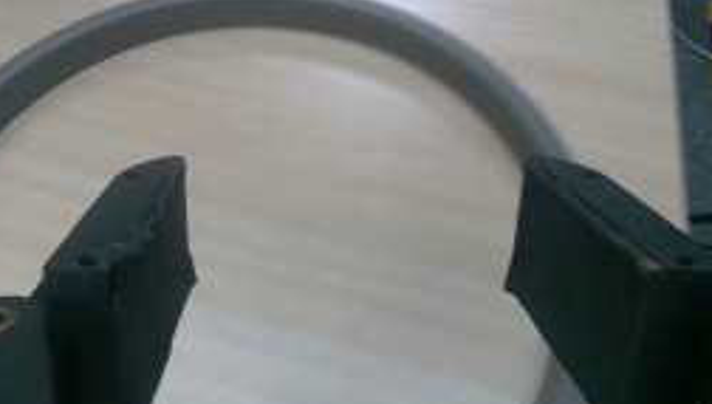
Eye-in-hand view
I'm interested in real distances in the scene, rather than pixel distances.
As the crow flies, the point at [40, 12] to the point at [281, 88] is 11 centimetres.
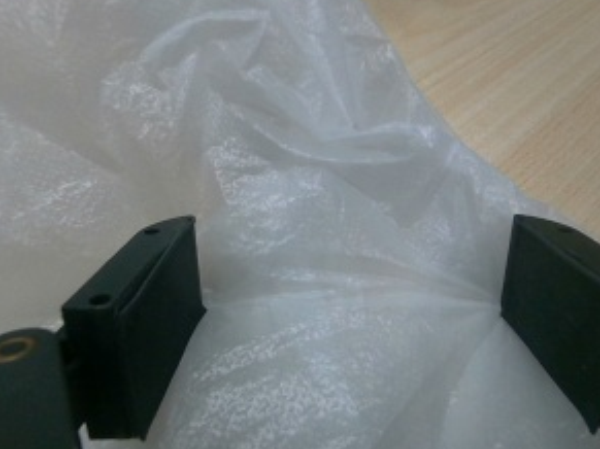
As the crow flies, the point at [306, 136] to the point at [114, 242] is 5 centimetres.
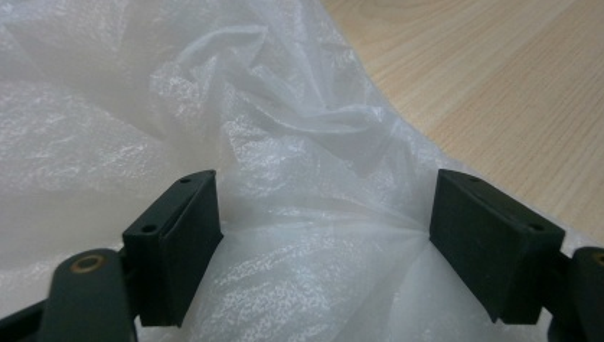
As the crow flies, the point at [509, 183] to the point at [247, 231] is 10 centimetres.
